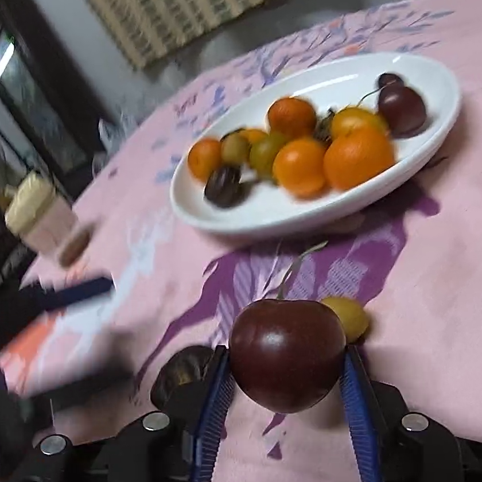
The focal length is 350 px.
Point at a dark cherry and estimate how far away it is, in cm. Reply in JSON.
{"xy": [286, 345], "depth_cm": 10.3}
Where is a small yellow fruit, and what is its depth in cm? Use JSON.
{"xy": [349, 311], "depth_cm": 15.5}
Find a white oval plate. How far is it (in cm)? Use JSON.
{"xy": [337, 84], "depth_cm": 33.4}
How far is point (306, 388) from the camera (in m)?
0.11
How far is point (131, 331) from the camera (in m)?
0.26
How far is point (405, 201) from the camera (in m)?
0.21
